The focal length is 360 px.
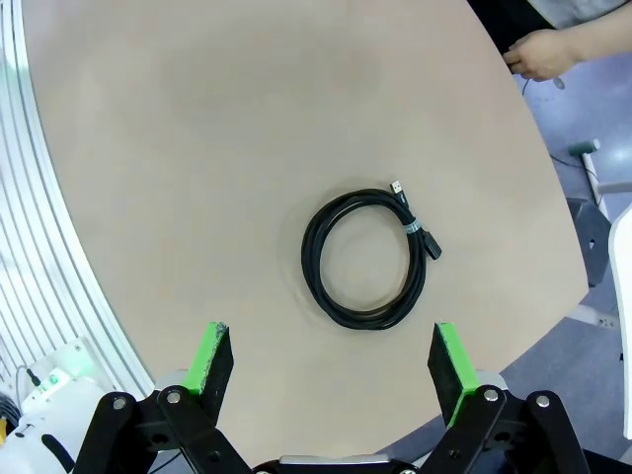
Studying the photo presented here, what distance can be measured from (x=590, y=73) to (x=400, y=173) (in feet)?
6.85

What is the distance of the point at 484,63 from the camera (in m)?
0.41

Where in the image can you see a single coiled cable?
[367,260]

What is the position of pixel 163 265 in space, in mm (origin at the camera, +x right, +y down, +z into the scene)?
(-167, 23, 360)

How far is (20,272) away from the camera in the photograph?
0.33 metres

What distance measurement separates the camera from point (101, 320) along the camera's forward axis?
0.35 m

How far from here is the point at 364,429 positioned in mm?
400

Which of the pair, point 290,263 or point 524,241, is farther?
point 524,241

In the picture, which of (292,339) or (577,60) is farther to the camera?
(577,60)

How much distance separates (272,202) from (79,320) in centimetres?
26.9

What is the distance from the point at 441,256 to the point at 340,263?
12.4cm

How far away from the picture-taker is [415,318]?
404 mm

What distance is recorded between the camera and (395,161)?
0.39 meters

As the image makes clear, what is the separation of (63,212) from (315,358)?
0.34 m

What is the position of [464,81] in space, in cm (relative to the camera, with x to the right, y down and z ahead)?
(19.1, -21.1, 40.5)

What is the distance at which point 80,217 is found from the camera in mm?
343

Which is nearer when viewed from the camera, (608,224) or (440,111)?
(440,111)

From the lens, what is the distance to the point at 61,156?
336mm
